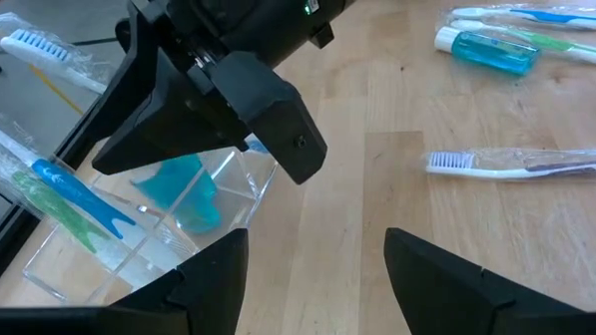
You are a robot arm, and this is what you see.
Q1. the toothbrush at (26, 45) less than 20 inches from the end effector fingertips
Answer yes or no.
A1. Yes

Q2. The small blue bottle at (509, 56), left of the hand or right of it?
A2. right

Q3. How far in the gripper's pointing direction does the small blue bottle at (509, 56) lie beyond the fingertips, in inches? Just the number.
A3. 8.3

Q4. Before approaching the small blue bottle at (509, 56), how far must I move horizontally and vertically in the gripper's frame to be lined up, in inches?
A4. right: 7.5; up: 2.5

